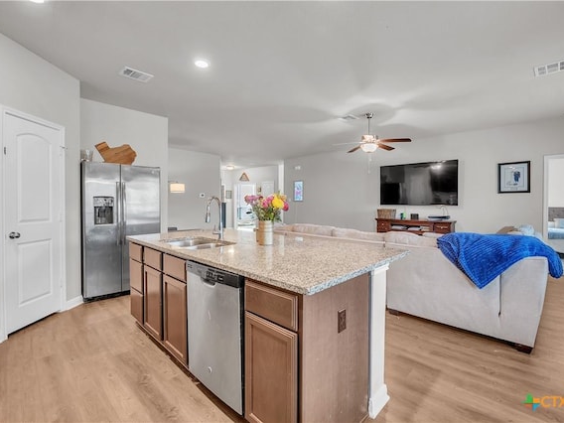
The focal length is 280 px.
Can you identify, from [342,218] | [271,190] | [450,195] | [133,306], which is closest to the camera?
[133,306]

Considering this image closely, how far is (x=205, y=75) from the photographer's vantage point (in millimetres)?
3295

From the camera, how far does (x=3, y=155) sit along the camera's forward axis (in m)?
2.63

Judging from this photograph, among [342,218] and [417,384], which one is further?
[342,218]

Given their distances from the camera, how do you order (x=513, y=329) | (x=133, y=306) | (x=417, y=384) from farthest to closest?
(x=133, y=306) > (x=513, y=329) > (x=417, y=384)

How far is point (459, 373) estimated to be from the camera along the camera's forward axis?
2028 mm

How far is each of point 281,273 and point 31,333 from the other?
291 cm

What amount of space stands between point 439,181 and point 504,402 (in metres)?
4.96

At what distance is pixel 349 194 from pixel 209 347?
20.6 feet

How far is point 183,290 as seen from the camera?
79.1 inches

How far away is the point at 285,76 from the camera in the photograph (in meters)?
3.29

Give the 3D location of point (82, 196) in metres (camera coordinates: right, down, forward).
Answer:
(-2.46, -0.19, 3.56)

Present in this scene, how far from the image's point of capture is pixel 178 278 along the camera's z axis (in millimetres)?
2072

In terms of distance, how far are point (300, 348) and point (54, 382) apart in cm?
192

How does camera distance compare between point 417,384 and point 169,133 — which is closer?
point 417,384

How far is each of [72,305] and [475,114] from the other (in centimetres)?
637

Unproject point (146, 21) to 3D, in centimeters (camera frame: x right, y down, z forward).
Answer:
(-111, -156, 235)

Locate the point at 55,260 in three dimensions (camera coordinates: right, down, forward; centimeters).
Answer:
(-252, 55, 321)

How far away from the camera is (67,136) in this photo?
11.1 ft

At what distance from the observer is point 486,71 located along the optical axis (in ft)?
10.1

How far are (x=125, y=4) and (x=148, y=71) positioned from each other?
1.12 m

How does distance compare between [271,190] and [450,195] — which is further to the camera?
[271,190]

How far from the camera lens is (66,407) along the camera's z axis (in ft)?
5.77
